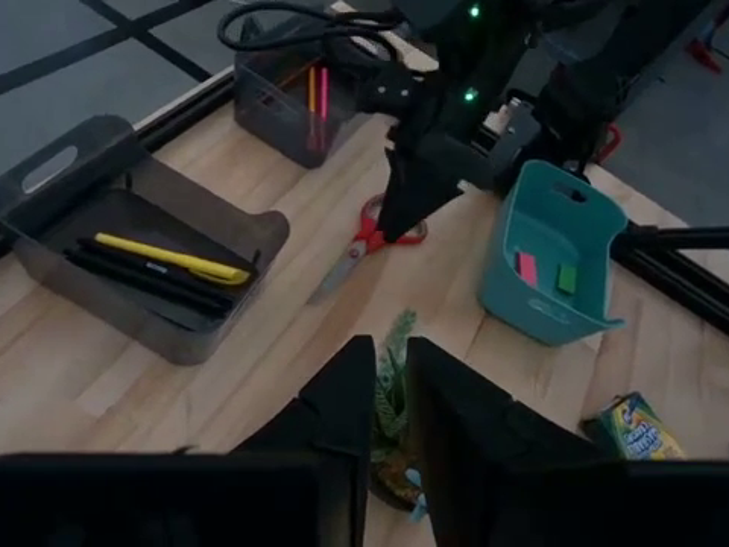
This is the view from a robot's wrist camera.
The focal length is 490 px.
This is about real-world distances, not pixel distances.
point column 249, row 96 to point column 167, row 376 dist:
31.2 cm.
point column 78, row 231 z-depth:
42.8 cm.
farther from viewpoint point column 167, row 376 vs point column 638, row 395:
Point column 638, row 395.
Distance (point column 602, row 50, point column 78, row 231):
56.0 cm.
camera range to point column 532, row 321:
51.4 cm.
